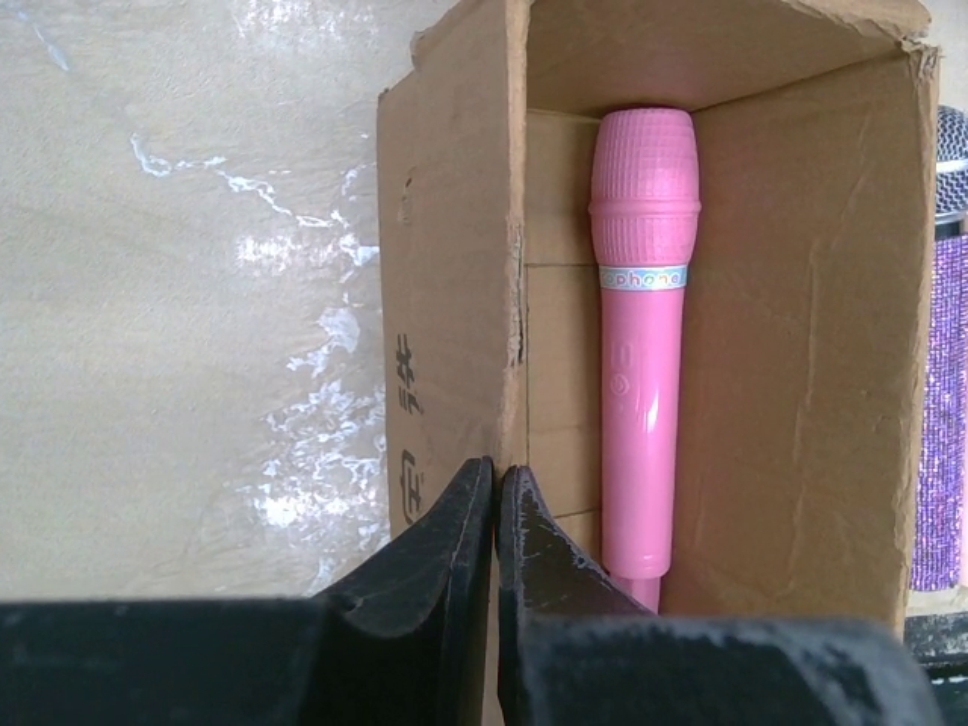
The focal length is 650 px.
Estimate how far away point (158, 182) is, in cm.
26.1
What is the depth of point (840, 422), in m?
0.229
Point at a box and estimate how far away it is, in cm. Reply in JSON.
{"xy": [799, 76], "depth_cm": 21.9}
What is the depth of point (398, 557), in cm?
8.8
